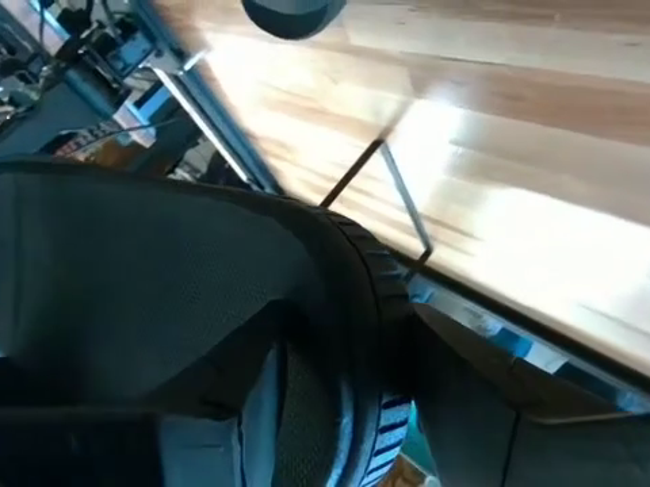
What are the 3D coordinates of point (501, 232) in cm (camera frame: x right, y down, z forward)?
(16.8, -1.1, 42.2)

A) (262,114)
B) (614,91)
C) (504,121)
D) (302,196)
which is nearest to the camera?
(614,91)

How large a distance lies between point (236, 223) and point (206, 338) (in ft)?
0.107

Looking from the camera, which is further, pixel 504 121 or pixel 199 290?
pixel 504 121

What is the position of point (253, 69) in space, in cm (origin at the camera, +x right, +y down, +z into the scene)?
(-8.1, -19.8, 49.8)

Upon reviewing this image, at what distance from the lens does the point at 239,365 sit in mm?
69

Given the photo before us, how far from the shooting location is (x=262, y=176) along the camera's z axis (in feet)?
2.628

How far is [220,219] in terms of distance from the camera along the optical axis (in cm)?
11.4

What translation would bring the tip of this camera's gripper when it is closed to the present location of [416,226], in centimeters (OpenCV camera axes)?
(10.6, -4.1, 43.9)

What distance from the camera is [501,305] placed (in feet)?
1.827

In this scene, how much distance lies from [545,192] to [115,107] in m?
0.524

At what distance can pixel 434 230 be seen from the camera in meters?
0.525

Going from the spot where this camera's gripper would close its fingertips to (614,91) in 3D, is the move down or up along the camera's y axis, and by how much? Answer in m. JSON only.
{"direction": "up", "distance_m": 0.099}

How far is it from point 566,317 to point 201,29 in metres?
0.520

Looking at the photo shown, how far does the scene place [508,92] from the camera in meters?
0.278

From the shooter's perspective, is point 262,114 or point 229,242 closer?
point 229,242

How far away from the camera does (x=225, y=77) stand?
1.887ft

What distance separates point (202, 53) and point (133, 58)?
9.3 cm

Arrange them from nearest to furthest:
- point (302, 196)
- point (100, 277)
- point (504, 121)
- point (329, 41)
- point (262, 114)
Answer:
point (100, 277), point (504, 121), point (329, 41), point (262, 114), point (302, 196)

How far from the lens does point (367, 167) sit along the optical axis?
0.508 meters

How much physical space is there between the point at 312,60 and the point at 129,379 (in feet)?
1.127

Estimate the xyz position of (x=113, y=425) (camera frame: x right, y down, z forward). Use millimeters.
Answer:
(-16, 14, 33)

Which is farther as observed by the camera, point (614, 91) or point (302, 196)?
point (302, 196)

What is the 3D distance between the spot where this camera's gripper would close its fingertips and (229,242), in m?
0.038

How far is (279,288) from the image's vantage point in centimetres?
10.4

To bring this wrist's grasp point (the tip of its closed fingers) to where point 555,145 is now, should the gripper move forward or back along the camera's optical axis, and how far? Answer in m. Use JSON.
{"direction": "forward", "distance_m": 0.177}

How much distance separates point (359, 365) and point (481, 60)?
245 mm
